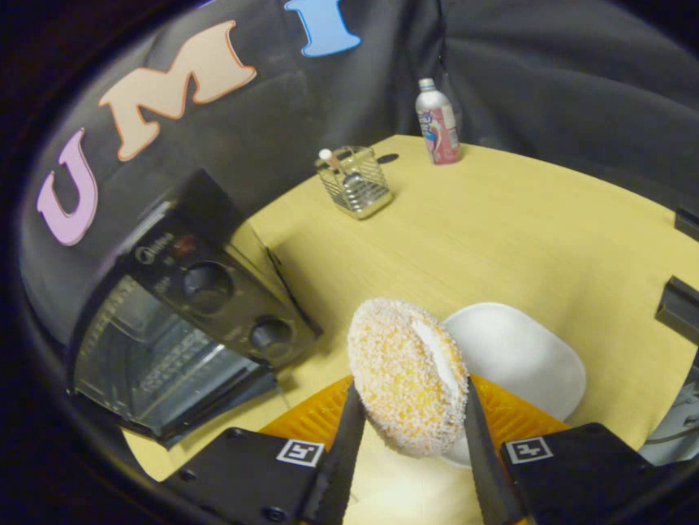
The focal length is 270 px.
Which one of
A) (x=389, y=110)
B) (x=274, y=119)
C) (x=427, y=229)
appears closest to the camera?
(x=427, y=229)

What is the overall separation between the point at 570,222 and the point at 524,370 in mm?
239

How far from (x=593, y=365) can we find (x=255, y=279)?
28.9cm

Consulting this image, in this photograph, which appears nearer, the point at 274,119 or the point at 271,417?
the point at 271,417

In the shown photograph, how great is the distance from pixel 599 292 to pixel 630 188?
1.743ft

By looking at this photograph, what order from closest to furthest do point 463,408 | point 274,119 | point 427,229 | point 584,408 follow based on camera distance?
point 463,408, point 584,408, point 427,229, point 274,119

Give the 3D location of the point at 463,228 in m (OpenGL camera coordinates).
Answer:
(0.142, 0.051, -0.313)

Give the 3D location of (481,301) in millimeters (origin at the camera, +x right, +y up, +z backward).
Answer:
(127, -44, -234)

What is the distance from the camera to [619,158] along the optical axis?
1.102 ft

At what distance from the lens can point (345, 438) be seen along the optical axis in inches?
3.04

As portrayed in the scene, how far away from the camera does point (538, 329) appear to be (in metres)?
0.176

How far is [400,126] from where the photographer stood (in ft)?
2.228

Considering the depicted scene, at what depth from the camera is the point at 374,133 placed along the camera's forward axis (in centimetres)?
66.2

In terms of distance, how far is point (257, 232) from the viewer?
1.775ft

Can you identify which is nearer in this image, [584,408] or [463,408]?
[463,408]

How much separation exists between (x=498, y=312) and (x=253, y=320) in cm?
21.1

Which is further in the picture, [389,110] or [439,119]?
[389,110]

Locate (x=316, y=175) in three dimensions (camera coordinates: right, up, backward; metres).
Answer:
(-0.093, 0.245, -0.634)

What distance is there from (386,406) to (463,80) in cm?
92.4

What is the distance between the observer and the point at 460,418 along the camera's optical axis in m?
0.090

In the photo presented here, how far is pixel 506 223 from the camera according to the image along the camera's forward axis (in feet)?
0.961

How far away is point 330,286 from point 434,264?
5.09 inches

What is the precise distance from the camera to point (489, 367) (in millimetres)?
179
